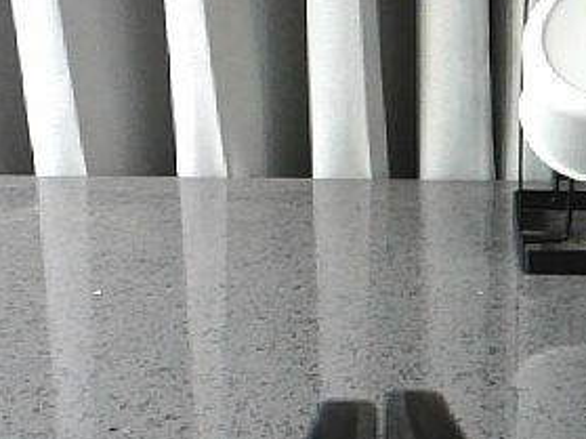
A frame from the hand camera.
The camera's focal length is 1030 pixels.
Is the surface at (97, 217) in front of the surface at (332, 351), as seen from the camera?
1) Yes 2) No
2
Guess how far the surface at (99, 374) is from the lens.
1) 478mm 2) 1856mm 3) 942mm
1
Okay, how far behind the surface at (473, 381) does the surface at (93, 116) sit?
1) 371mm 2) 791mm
1
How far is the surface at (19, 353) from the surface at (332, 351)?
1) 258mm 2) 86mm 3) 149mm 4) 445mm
3
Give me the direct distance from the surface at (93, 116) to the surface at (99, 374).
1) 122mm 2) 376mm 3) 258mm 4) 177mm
2
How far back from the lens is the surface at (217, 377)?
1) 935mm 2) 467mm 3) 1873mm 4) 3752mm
2
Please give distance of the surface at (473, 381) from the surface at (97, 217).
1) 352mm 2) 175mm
1
